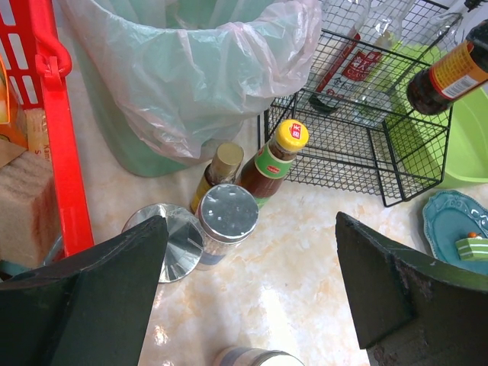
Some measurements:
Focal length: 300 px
(1) From the fingertips, how far forward (along the gripper axis) is the small bottle located at x=263, y=174 (mm)? Answer in a sentence.
Solution: The small bottle located at x=263, y=174 is 145 mm ahead.
(2) Would a 60 mm advance of the TCP along its approach vector fall short of the silver-lidded jar located at x=227, y=211? True or false?
Solution: true
(3) In the left-right direction, how far is the silver-lidded jar located at x=227, y=211 from the fingers (mm)? Tell me briefly.
Solution: 21 mm to the left, roughly.
(4) how far the sponge located at x=29, y=219 from gripper fingers
Give it in mm. Tell me briefly.
Solution: Roughly 189 mm.
(5) From the wrist camera view, is the small bottle located at x=263, y=174 on the gripper's left side? True or false?
Solution: false
